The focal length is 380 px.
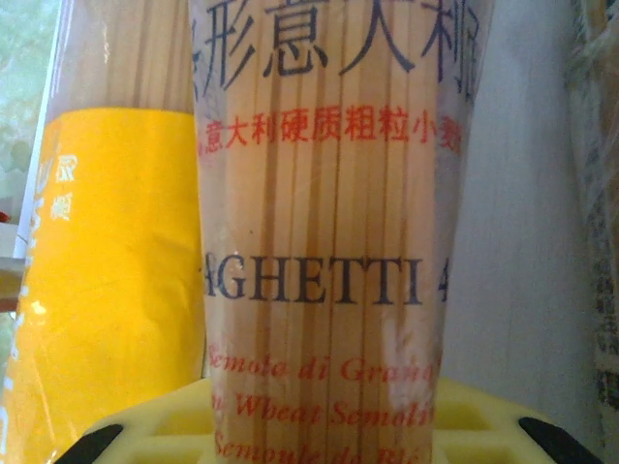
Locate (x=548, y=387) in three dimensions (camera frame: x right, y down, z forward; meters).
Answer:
(0.058, 0.038, 0.090)

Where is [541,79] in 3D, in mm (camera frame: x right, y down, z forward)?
(62, -41, 99)

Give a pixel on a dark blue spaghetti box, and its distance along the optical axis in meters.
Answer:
(329,242), 0.057 meters

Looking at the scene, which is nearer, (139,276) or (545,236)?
(545,236)

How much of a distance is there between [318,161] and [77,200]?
10.0 cm

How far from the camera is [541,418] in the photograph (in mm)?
62

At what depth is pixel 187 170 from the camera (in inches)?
4.90

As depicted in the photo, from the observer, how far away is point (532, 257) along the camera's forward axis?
3.74 inches

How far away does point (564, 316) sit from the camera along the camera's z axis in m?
0.090

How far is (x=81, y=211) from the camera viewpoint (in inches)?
4.76

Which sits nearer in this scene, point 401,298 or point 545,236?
point 401,298

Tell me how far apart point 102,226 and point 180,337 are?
43 mm

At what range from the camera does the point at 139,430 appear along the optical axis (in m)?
0.062

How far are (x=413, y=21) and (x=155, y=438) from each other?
0.076 m

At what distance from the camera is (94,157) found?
0.402 feet

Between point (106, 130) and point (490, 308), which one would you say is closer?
point (490, 308)

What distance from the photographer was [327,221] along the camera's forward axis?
0.057 m

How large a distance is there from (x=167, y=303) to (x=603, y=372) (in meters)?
0.115
